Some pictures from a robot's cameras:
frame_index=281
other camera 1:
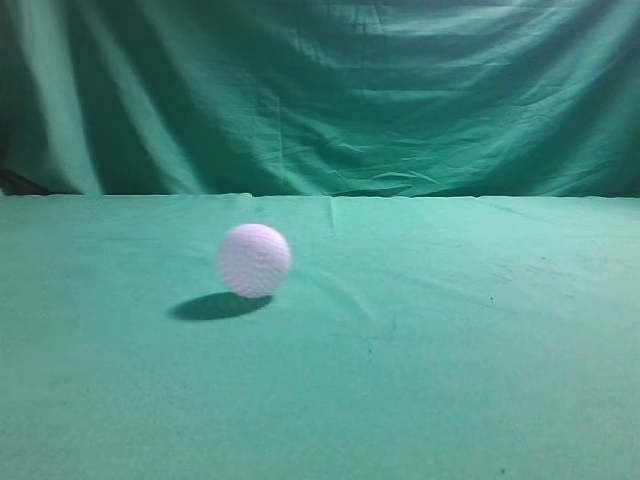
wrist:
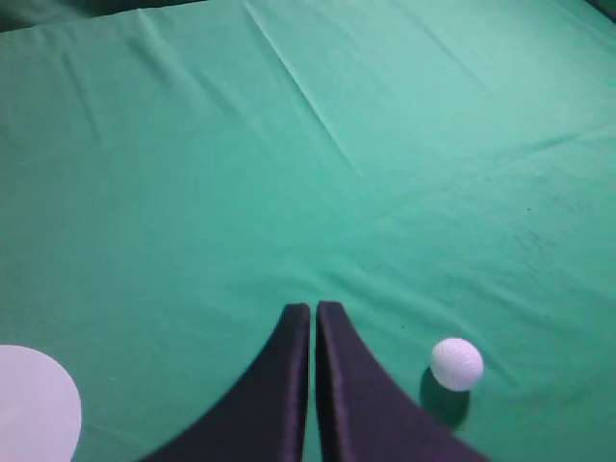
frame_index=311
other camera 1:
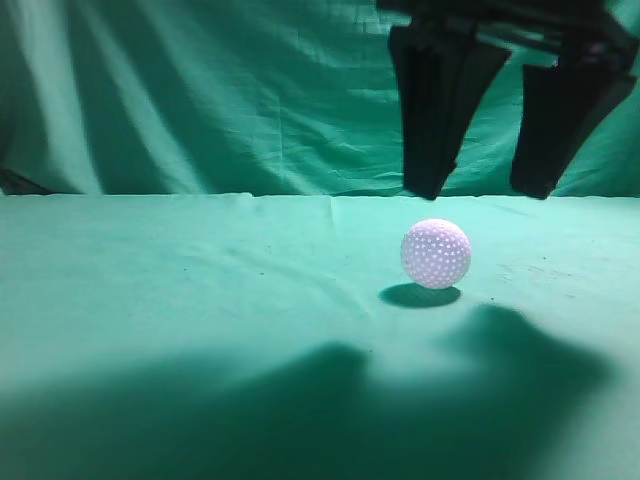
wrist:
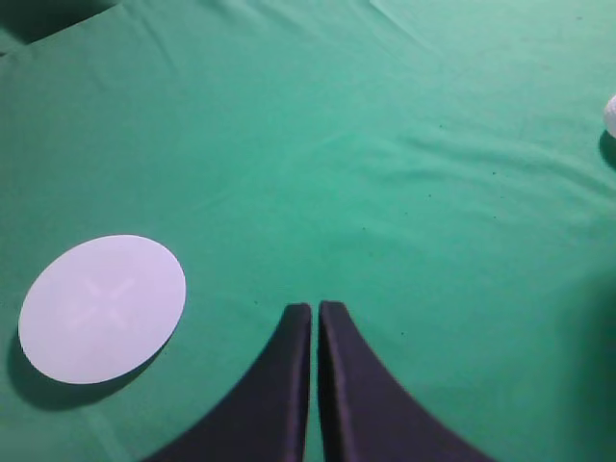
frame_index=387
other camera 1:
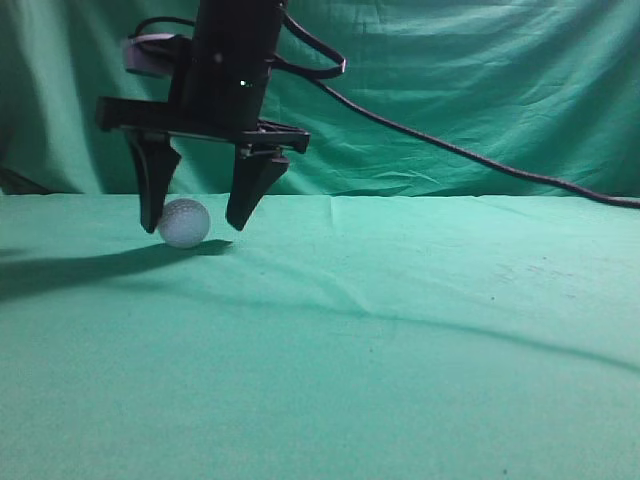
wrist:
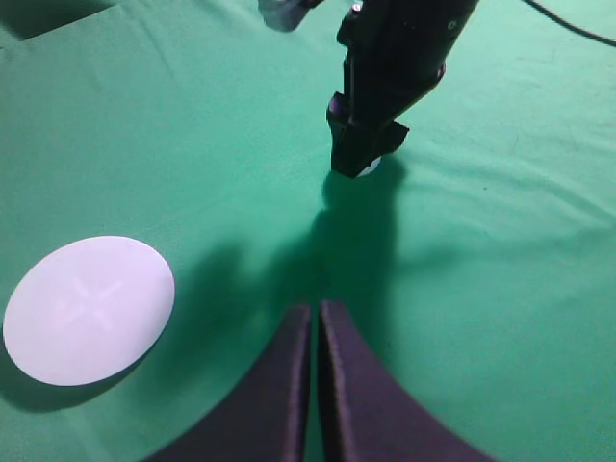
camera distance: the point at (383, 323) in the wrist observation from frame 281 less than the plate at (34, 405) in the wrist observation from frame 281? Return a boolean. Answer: false
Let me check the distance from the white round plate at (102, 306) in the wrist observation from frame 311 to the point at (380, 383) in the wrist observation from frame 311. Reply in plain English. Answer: It's about 31.8 centimetres.
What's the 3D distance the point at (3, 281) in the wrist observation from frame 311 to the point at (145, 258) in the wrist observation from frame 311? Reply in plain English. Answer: I get 12.2 centimetres.
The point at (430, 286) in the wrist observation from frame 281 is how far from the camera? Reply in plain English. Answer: The depth is 43.3 centimetres.
